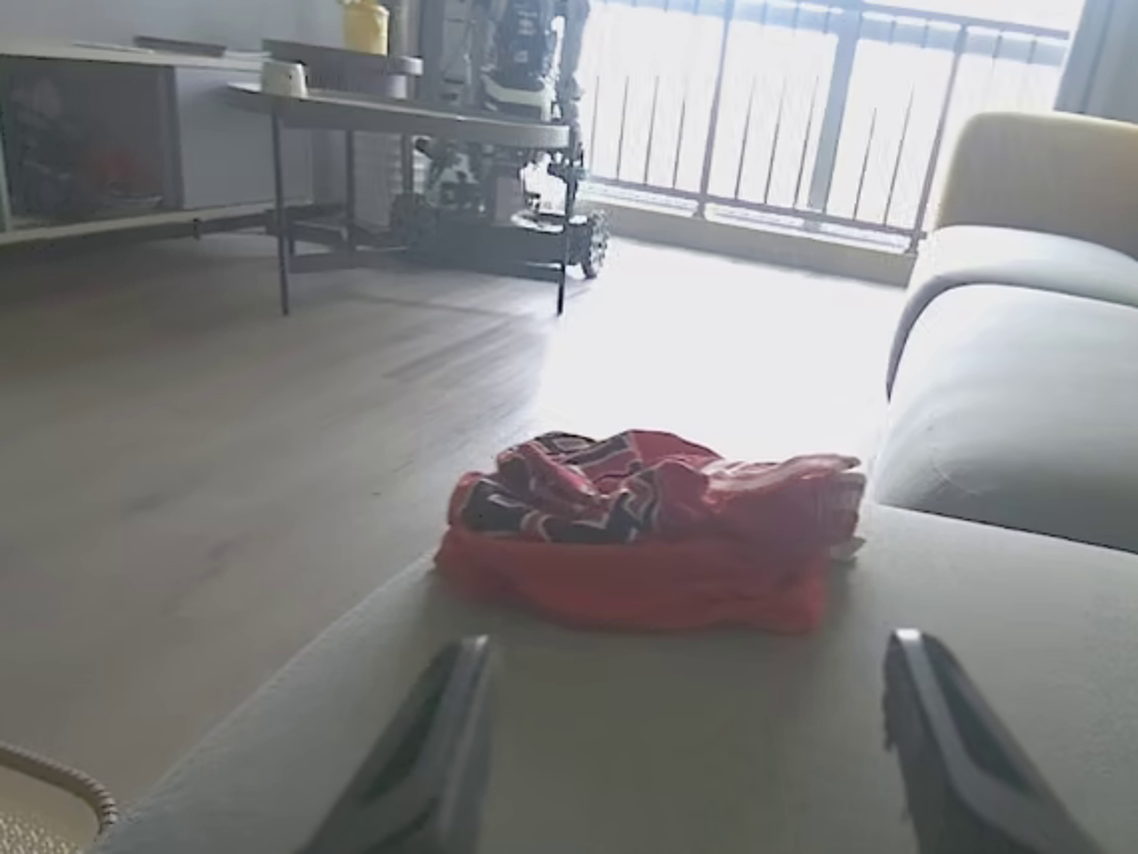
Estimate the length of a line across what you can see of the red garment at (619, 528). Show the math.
True size ≈ 17.5 cm
Edges: (449, 510), (830, 552)
Apparent size = sqrt((830 - 449)^2 + (552 - 510)^2) = 383 px
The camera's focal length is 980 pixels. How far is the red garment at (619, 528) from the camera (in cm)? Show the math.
Depth = focal length * true size / apparent size = 980 * 17.5 / 383 = 44.8 cm
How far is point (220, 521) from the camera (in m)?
1.26
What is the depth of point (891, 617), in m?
0.45
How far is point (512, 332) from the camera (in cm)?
226.2
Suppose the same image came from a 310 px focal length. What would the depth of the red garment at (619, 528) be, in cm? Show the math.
Depth = focal length * true size / apparent size = 310 * 17.5 / 383 = 14.2 cm
